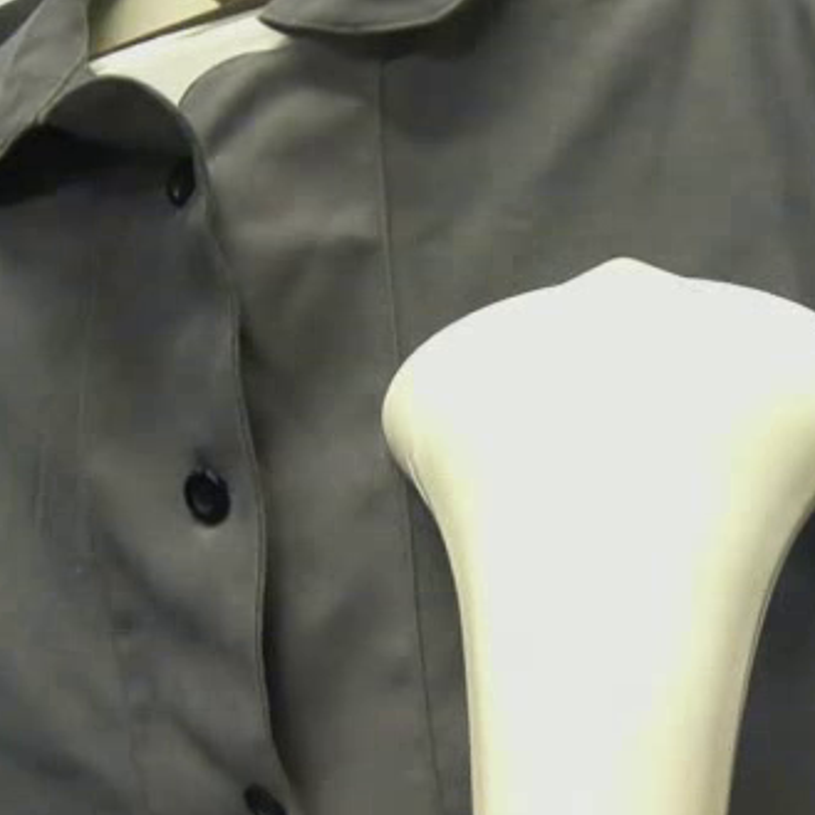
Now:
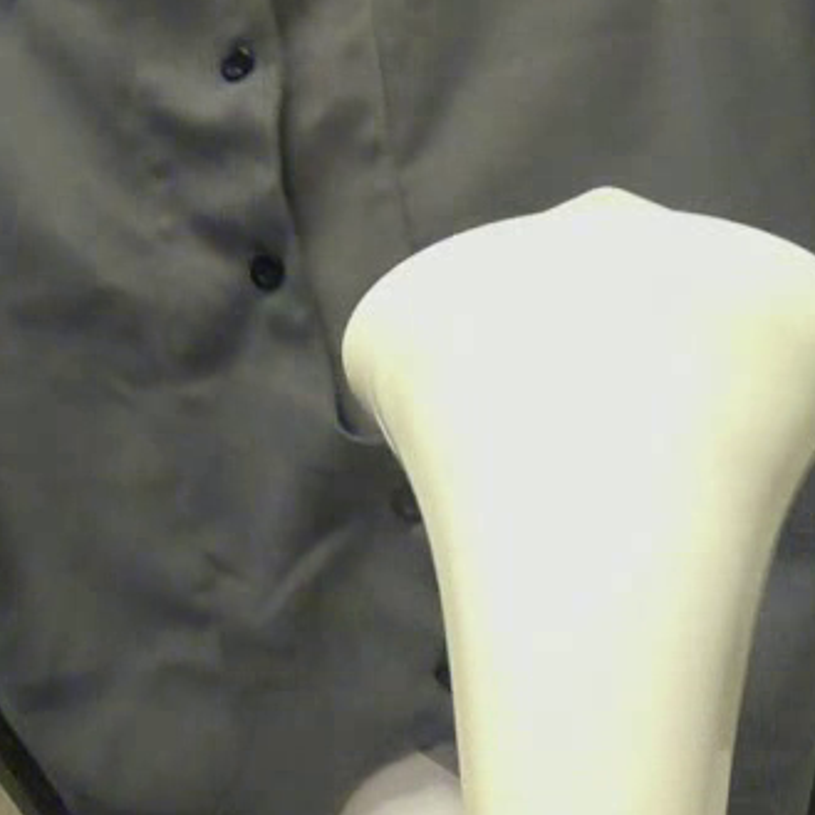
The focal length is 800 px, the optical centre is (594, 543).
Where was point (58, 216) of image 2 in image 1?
[3, 627]
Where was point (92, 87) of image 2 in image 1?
[23, 443]
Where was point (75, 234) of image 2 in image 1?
[26, 661]
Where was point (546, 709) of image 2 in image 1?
moved
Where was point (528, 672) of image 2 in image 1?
moved
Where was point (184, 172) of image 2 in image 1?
[146, 634]
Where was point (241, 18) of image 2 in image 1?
[202, 393]
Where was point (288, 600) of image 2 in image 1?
out of view
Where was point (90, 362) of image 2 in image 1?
out of view
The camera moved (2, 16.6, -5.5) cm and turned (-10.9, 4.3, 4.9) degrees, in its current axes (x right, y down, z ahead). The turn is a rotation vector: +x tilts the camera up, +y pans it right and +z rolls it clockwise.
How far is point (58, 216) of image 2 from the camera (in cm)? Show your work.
Same point in image 1: (3, 627)
Lens distortion: too large to triangulate
Depth: about 24.6 cm
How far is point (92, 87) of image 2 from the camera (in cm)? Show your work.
Same point in image 1: (23, 443)
Lens distortion: too large to triangulate
Depth: about 22.7 cm
